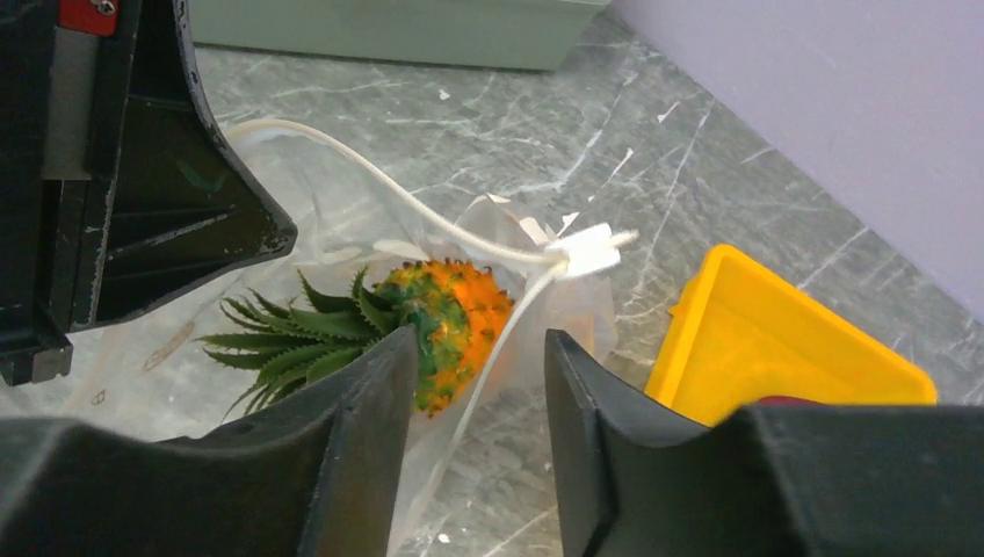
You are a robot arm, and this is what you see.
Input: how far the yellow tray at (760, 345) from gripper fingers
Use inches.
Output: 17.2 inches
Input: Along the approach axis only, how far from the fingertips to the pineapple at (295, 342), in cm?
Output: 4.7 centimeters
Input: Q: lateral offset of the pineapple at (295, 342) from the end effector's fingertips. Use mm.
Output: left: 92 millimeters
